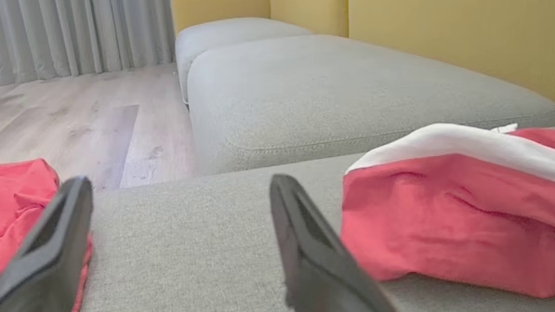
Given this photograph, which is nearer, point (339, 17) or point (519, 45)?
point (519, 45)

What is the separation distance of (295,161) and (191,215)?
31.9cm

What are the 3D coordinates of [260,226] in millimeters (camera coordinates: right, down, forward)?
(-14, 57, 373)

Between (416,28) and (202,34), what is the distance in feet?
3.669

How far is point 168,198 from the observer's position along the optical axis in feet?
1.457

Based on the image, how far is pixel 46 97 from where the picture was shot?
274.6 cm

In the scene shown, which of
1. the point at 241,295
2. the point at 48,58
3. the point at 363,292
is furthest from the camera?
the point at 48,58

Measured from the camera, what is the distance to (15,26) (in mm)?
3295

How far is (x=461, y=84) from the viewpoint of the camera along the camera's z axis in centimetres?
86.9

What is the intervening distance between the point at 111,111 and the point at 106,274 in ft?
7.055

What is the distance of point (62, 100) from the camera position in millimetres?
2659

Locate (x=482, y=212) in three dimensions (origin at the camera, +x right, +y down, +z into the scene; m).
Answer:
(0.118, 0.033, 0.297)

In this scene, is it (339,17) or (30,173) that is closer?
(30,173)

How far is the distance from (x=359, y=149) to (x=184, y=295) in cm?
46.7

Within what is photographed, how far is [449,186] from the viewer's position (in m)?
0.310

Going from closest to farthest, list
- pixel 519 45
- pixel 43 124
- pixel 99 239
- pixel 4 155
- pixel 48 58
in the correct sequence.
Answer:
pixel 99 239, pixel 519 45, pixel 4 155, pixel 43 124, pixel 48 58

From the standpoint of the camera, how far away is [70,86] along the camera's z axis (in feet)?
9.982

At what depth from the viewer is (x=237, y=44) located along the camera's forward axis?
1.593m

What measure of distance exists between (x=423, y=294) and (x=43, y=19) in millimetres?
3796

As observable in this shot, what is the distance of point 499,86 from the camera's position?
0.878 m

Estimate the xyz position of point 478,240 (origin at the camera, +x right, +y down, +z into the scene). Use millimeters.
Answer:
(112, 48, 285)

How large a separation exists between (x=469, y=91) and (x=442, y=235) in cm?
59.8
